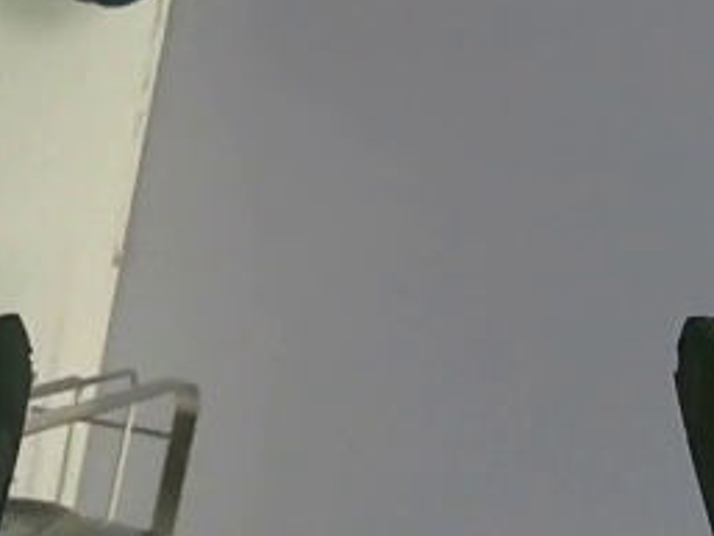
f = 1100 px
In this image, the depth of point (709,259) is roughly twenty-five inches.
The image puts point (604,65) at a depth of twenty-five inches.
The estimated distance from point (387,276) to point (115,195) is seven inches.
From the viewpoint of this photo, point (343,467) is twenty-seven inches away.
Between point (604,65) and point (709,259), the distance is five inches.
